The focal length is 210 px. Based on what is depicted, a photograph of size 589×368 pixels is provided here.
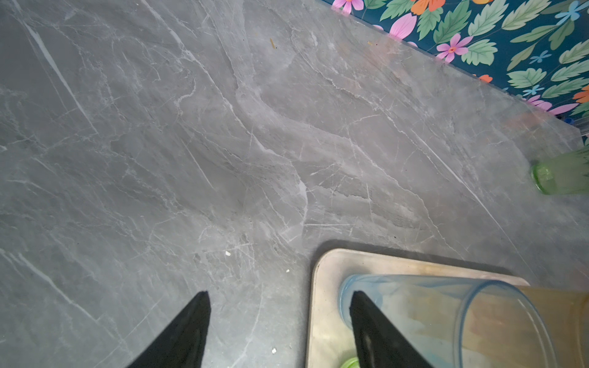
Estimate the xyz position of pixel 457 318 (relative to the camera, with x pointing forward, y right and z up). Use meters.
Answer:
(0.116, 0.099, -0.070)

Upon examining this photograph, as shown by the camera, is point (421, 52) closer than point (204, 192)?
No

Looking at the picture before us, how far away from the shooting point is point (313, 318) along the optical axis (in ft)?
0.747

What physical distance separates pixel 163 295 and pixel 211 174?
0.121 meters

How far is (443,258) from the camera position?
305 mm

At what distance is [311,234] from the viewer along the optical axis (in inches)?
10.02

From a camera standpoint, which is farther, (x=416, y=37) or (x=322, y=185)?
(x=416, y=37)

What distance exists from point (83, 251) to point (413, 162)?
42.8 centimetres

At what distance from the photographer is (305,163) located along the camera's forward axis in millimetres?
276

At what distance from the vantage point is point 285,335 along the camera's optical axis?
0.722 feet

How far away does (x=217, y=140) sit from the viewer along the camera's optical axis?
9.77 inches

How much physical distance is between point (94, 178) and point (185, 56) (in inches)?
6.63

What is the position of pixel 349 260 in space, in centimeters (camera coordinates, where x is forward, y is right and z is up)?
(25.7, 8.3, -8.7)

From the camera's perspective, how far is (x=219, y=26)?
286 millimetres

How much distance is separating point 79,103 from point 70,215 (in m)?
0.109

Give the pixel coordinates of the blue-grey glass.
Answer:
[414, 306]

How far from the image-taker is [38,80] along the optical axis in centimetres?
20.9

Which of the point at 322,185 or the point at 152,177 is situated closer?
the point at 152,177
